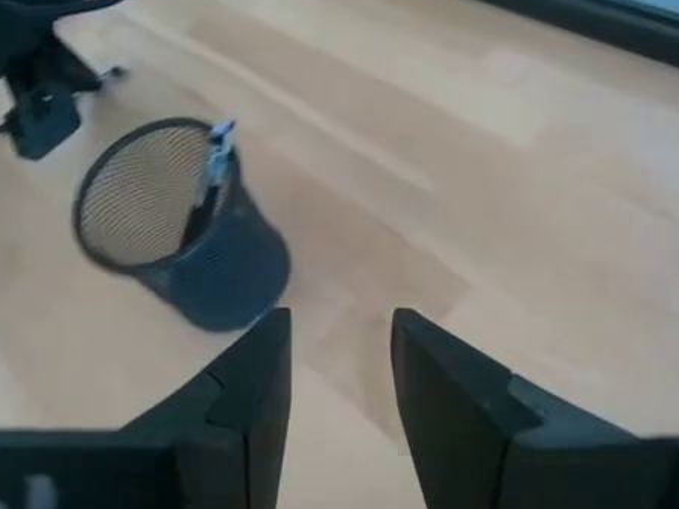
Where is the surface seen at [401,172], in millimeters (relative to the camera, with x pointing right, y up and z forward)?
(41, 56, 338)

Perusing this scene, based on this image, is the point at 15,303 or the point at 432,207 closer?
the point at 432,207

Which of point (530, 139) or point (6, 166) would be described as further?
point (6, 166)

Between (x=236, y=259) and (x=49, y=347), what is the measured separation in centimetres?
18.1

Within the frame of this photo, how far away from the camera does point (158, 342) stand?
315mm

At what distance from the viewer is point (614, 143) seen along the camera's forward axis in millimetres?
317

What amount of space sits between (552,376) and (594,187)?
0.12 metres

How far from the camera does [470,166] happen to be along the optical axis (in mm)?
329

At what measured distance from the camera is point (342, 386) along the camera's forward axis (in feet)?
0.92

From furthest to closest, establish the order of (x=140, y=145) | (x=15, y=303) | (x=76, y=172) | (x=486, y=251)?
(x=76, y=172)
(x=15, y=303)
(x=486, y=251)
(x=140, y=145)

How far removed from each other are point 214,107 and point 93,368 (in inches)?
8.93

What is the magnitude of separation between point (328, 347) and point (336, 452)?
0.06 meters

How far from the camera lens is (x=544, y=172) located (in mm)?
317

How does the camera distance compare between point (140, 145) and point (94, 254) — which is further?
point (140, 145)

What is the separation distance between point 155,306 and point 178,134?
0.426 ft

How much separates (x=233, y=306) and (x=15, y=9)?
205 mm

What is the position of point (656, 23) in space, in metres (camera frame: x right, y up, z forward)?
(0.205, 0.150, 0.334)

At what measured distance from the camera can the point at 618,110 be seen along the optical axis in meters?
0.33

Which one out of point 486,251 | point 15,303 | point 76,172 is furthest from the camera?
point 76,172

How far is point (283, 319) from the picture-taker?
9.5 centimetres

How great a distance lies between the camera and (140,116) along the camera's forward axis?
16.52 inches

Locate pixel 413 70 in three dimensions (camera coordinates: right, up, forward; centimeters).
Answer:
(5.5, 13.9, 37.6)

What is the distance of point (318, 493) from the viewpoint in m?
0.26
